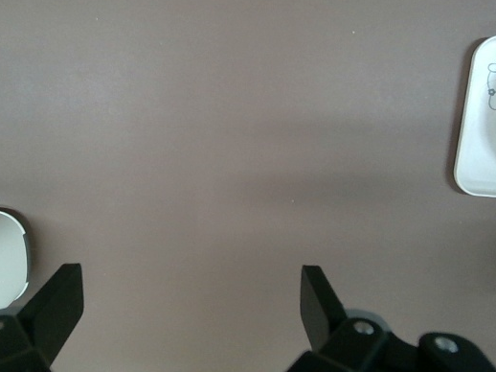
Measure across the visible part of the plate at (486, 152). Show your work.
Real size ~ 21.5 cm
Edge pixels: (486, 40), (486, 196)
Size in the image = 196 - 40 = 156 px
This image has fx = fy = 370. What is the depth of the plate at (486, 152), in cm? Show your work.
Distance from the camera = focal length * real size / size in the image = 370 * 21.5 / 156 = 51.0 cm
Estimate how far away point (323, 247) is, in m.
0.53
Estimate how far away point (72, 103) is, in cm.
50.1
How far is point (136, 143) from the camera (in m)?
0.51
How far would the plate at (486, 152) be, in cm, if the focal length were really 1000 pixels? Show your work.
Distance from the camera = focal length * real size / size in the image = 1000 * 21.5 / 156 = 137.8 cm
